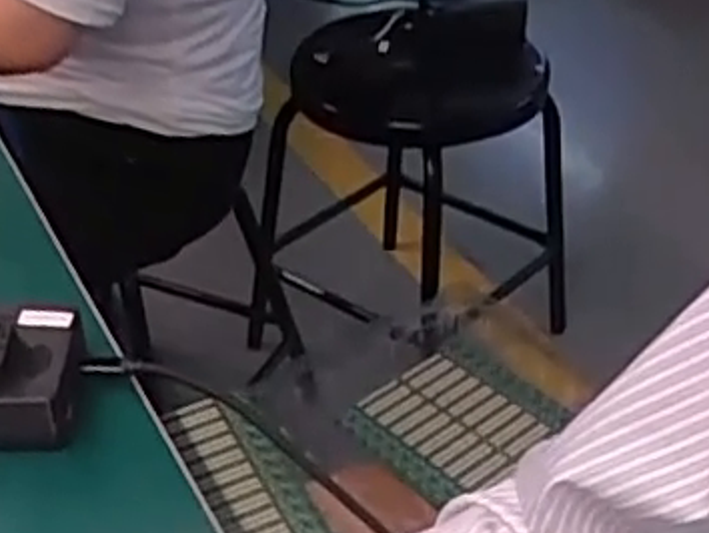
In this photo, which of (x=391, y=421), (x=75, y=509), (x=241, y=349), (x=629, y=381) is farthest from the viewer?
(x=241, y=349)

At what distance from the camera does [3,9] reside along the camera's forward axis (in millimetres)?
784

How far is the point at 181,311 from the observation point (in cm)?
149.9

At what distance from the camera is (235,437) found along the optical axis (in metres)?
0.953

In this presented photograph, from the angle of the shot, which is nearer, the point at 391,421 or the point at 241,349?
the point at 391,421

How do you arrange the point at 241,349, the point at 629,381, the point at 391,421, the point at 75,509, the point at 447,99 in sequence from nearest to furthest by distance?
the point at 629,381 → the point at 75,509 → the point at 391,421 → the point at 447,99 → the point at 241,349

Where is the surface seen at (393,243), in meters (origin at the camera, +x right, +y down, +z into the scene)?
(0.058, -0.033, 1.709)

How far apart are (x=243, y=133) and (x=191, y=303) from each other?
49.2 centimetres

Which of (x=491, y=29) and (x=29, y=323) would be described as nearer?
(x=29, y=323)

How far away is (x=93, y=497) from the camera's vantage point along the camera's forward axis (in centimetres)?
48.8

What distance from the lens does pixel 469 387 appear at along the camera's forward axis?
1046 mm

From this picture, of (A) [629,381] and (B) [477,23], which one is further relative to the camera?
(B) [477,23]

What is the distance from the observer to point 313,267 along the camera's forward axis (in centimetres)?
168.6

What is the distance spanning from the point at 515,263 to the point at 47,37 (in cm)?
93.7

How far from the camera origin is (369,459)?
97.9 centimetres

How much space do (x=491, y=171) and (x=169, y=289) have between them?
442 mm

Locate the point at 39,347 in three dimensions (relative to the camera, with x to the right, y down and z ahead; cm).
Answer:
(-14.7, 3.8, 51.3)

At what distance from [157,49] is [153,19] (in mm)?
25

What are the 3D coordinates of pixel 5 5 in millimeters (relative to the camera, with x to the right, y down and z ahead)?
(-243, -181, 781)

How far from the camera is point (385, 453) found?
0.983 m

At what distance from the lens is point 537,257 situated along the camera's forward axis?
61.70 inches

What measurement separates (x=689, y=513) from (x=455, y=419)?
0.676m

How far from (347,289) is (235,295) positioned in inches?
13.60
